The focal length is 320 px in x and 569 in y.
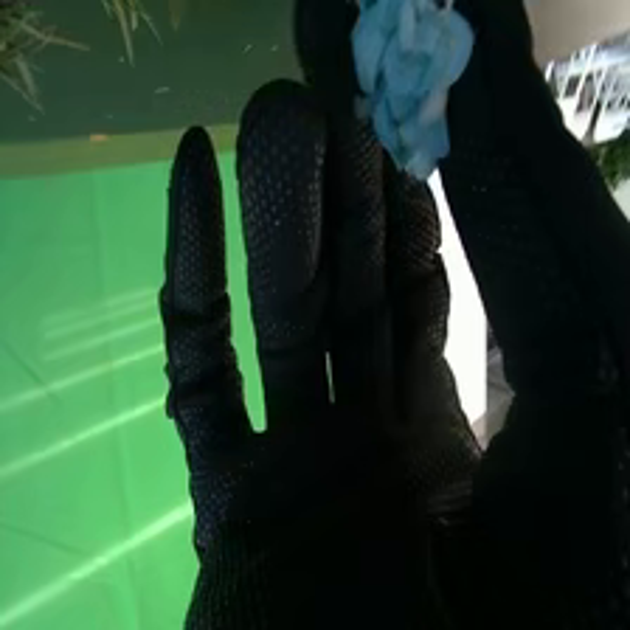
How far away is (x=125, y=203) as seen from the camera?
709mm

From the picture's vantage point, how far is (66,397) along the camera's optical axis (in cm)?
67.1

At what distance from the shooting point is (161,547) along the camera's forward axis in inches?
30.99

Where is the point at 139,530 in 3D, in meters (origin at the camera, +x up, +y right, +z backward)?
(-0.295, -0.431, -0.759)

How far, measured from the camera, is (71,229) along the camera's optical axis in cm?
66.0

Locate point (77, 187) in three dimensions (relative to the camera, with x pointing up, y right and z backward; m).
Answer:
(0.148, -0.506, -0.662)

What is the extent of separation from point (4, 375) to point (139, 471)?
0.273 metres

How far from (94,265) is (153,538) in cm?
39.0

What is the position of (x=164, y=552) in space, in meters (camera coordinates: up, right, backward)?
(-0.340, -0.386, -0.792)

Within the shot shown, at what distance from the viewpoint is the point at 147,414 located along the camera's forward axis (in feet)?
2.483

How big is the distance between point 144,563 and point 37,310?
0.399 metres

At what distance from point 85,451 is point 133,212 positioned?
31.6 cm

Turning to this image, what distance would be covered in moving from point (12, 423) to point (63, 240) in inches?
8.90

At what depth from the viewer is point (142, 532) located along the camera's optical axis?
30.04 inches

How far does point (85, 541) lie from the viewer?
707 mm

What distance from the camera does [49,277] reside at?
2.116ft

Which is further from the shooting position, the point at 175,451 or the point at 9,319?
the point at 175,451

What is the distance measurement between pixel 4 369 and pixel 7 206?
0.589ft

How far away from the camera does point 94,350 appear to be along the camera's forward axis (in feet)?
2.271
